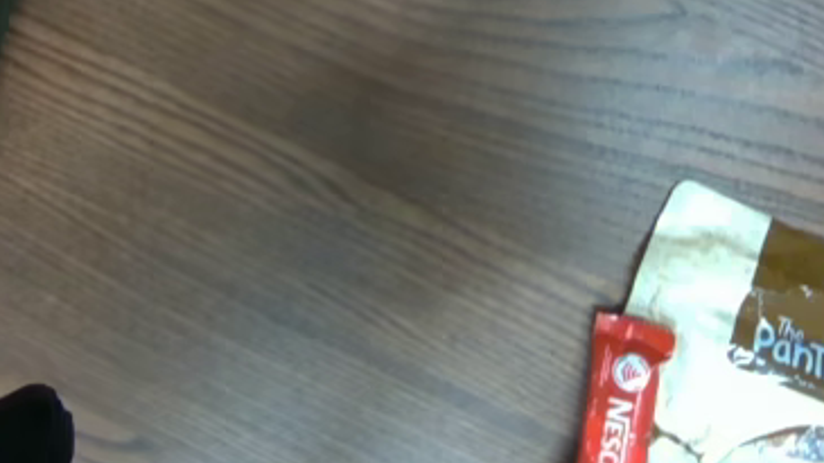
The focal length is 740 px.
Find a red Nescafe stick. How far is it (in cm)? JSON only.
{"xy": [630, 339], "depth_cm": 30.9}
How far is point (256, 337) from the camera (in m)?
0.34
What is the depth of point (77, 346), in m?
0.34
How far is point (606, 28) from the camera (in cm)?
31.0
